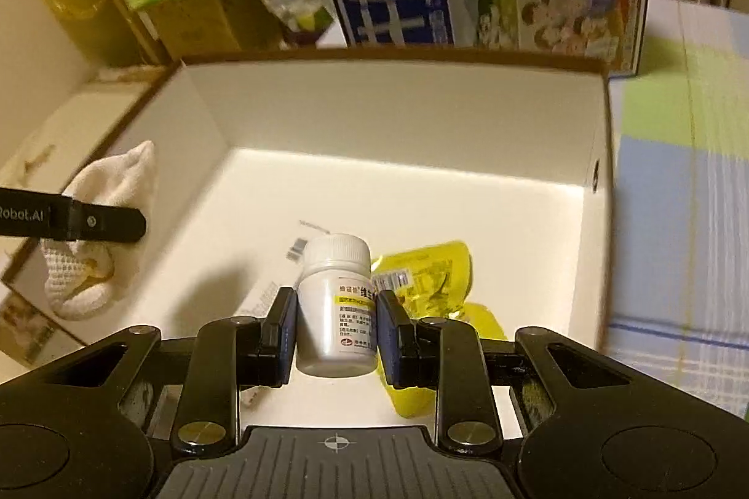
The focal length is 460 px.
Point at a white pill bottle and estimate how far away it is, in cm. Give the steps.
Pixel: (335, 327)
Edge pixels: (299, 306), (374, 306)
Apparent size = 374 - 299 = 75 px
Real size: about 2.1 cm
Distance from the camera = focal length * real size / apparent size = 460 * 2.1 / 75 = 12.9 cm
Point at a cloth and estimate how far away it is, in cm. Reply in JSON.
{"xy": [89, 276], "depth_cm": 20.1}
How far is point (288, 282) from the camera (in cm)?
28.7
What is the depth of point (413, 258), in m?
0.309
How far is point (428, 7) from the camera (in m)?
0.353
